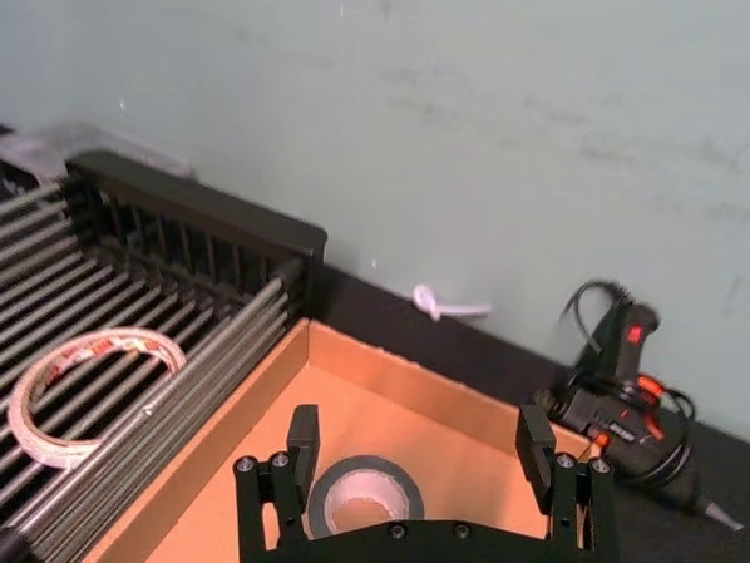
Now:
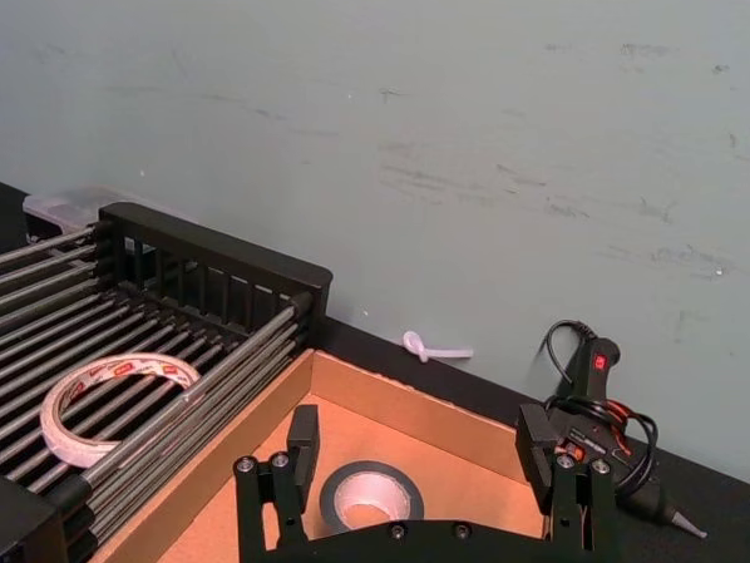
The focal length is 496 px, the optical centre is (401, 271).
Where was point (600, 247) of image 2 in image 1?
[644, 199]
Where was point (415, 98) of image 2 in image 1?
[421, 11]
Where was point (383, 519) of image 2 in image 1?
[382, 517]
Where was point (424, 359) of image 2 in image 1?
[436, 317]
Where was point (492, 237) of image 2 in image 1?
[514, 184]
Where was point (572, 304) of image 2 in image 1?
[606, 262]
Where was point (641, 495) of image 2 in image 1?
[673, 486]
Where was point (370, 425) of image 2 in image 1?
[373, 400]
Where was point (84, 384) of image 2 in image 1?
[60, 367]
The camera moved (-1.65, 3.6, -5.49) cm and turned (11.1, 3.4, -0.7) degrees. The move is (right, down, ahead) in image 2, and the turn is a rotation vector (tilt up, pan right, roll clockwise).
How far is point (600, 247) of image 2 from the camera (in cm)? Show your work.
In image 1: (644, 199)
Lens distortion: small
With the camera's turn undone = (644, 199) rotated by (-11.1, -3.4, 0.7) degrees = (607, 299)
Parallax in y = 299 - 247 = 52 px
Pixels from centre = 299 - 271 = 28 px
Depth = (focal length * move down - pixels from centre * move ahead) / parallax = (496 * 3.6 - 28 * (-5.49)) / 52 = (1785.6 - (-153.72)) / 52 = 1939.32 / 52 = 37.3 cm
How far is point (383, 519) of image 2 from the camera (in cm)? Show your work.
In image 1: (382, 517)
Lens distortion: small
With the camera's turn undone = (382, 517) rotated by (-11.1, -3.4, 0.7) degrees = (344, 652)
Parallax in y = 652 - 519 = 133 px
Pixels from centre = 652 - 271 = 381 px
Depth = (focal length * move down - pixels from centre * move ahead) / parallax = (496 * 3.6 - 381 * (-5.49)) / 133 = (1785.6 - (-2091.69)) / 133 = 3877.29 / 133 = 29.2 cm
